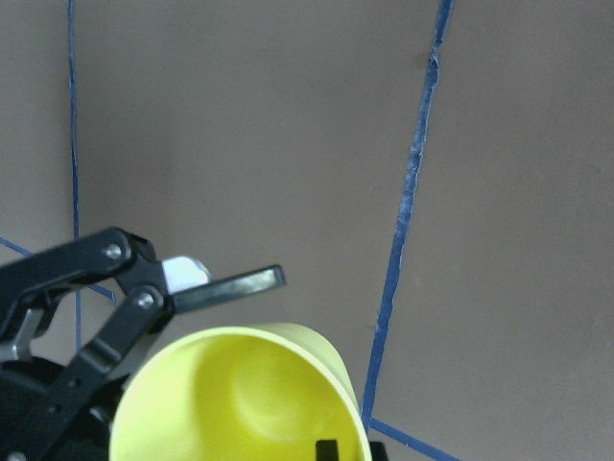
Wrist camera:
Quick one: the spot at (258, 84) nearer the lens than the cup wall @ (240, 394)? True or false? false
